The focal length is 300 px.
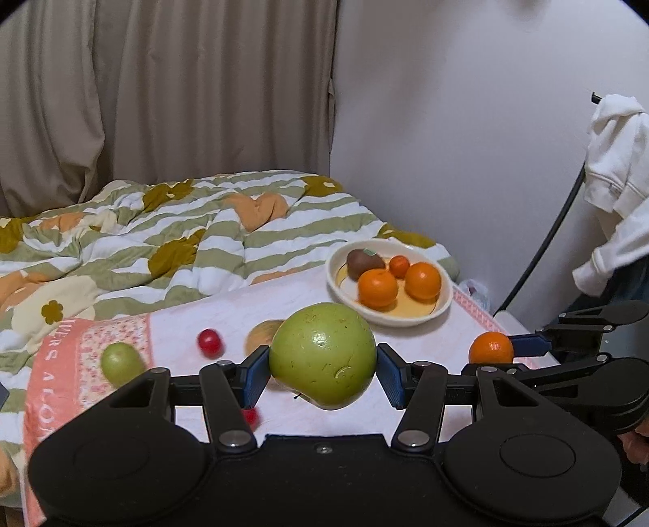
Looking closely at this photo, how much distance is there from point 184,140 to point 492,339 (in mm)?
1443

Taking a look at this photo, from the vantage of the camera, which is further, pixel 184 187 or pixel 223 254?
pixel 184 187

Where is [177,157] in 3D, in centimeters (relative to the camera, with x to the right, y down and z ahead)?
(-69.7, -59.4, 122.7)

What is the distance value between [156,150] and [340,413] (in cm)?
139.2

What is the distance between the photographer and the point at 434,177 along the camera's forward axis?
0.96 metres

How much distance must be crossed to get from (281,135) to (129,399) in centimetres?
157.3

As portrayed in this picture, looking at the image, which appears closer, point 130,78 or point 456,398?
point 456,398

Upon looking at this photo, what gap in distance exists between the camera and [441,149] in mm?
890

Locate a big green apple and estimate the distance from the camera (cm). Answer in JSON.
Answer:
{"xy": [323, 355], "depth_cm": 12.4}

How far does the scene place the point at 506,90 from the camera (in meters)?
0.61

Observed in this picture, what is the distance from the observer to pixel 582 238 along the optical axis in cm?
56.5

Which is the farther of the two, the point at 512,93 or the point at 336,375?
the point at 512,93

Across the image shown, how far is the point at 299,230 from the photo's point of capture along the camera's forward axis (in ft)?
3.09

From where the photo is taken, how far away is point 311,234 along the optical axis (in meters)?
0.93

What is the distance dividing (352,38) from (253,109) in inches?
22.82

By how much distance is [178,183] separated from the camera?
3.878 feet

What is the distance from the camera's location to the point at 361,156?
1.26 m

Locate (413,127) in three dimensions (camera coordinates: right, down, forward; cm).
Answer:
(32.2, -56.1, 96.0)

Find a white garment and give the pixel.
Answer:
(613, 182)
